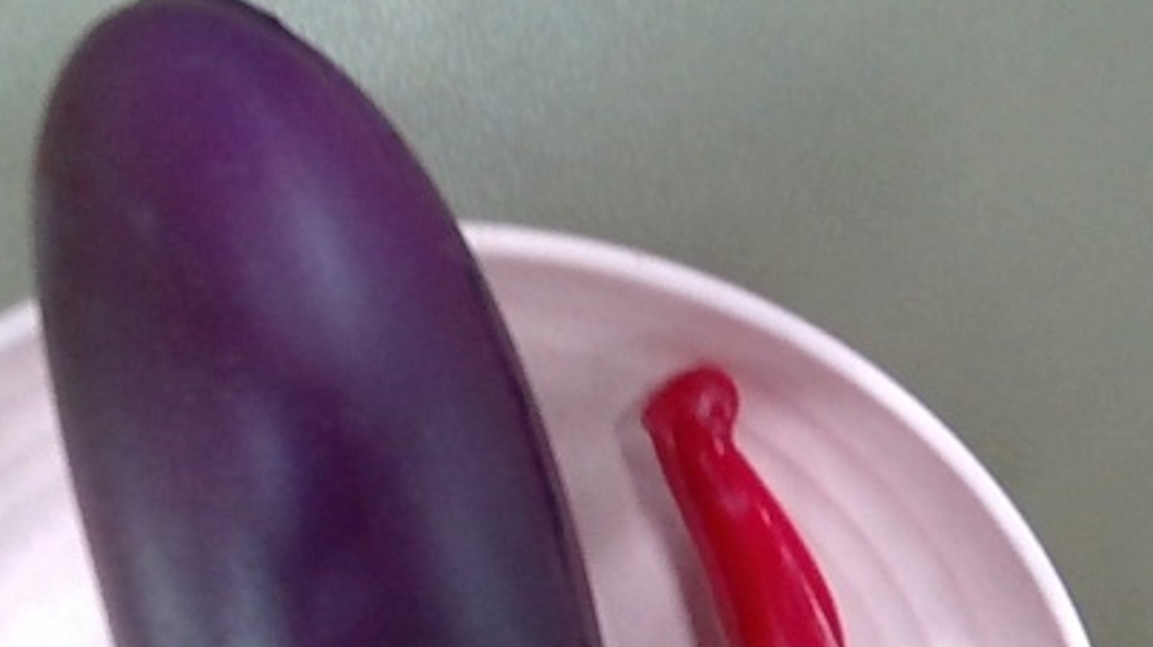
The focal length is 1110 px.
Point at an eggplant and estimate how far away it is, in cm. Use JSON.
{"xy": [324, 519], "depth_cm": 9.2}
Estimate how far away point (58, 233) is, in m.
0.100
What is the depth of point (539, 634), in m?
0.100
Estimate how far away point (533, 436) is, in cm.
10.8
